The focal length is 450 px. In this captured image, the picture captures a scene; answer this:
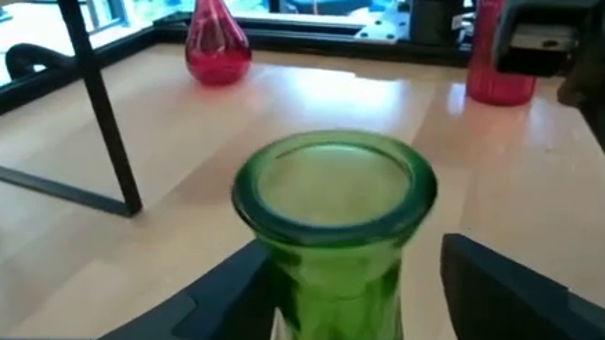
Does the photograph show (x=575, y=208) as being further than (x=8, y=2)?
Yes

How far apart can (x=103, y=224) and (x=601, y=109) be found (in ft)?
0.894

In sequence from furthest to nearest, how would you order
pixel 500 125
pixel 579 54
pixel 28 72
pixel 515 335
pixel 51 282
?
pixel 28 72, pixel 500 125, pixel 51 282, pixel 579 54, pixel 515 335

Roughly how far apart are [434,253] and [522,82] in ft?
0.703

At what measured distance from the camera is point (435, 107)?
15.42 inches

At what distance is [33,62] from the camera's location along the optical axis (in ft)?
1.629

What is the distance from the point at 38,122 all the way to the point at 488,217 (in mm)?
390

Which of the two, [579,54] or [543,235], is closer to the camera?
[579,54]

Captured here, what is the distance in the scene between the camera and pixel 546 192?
27.5cm

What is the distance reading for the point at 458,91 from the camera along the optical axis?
41.4 centimetres

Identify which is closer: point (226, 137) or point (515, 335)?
point (515, 335)

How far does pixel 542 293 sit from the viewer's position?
72 mm

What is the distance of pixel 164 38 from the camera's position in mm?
614

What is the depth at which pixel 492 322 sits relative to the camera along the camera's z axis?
79mm

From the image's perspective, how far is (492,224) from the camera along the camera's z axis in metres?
0.254

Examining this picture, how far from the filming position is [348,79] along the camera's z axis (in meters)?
0.459

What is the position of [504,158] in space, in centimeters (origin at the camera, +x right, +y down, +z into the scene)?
(14.4, -0.8, 31.3)

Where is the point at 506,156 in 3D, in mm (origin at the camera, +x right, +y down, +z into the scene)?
(146, -9, 315)

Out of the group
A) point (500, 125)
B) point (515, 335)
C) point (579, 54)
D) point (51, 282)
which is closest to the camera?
point (515, 335)

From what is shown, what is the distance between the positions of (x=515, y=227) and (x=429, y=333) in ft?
0.311

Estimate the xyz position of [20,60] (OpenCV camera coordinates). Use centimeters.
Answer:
(-30.9, -12.1, 49.8)

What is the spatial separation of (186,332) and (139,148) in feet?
1.066
